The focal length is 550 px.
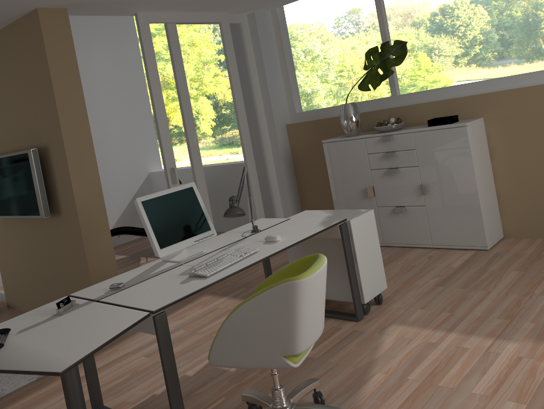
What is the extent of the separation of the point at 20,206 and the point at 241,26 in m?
2.99

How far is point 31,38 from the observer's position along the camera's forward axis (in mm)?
4292

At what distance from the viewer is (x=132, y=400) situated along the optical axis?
3.34 meters

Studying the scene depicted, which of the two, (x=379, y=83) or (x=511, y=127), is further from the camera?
(x=379, y=83)

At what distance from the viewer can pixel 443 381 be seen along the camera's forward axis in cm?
293

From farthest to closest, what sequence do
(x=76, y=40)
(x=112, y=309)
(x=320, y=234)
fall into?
1. (x=76, y=40)
2. (x=320, y=234)
3. (x=112, y=309)

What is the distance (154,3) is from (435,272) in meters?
3.30

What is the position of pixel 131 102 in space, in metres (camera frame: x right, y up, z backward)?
(-2.12, 1.52, -8.09)

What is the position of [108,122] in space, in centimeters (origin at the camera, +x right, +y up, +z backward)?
(-237, 118, -782)

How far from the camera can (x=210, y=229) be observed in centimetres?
359

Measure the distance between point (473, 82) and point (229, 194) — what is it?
8.65 feet

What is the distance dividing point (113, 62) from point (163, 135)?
3348mm

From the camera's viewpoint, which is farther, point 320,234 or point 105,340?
point 320,234

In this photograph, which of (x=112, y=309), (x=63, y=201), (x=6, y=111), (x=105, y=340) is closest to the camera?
(x=105, y=340)

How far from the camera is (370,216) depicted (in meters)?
3.91

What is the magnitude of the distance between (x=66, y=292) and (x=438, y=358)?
3160mm

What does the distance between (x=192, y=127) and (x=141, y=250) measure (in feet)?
8.22

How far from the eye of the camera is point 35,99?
4.46 m

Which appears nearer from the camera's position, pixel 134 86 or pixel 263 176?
pixel 263 176

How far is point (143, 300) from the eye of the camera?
278 centimetres

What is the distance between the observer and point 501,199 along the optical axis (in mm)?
4922

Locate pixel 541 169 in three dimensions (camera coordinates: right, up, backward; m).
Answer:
(2.26, 0.30, -4.63)

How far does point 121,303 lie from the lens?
2794mm
